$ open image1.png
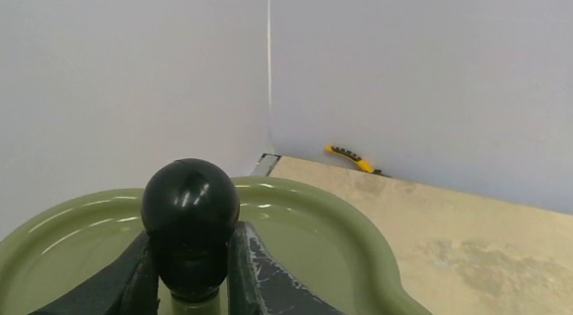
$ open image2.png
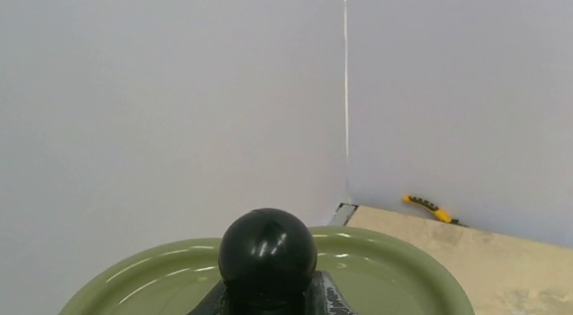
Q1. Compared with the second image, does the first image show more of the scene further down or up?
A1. Down

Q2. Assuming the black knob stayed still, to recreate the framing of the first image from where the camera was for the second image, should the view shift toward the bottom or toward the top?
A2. Toward the bottom

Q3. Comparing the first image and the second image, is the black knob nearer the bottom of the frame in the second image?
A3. Yes

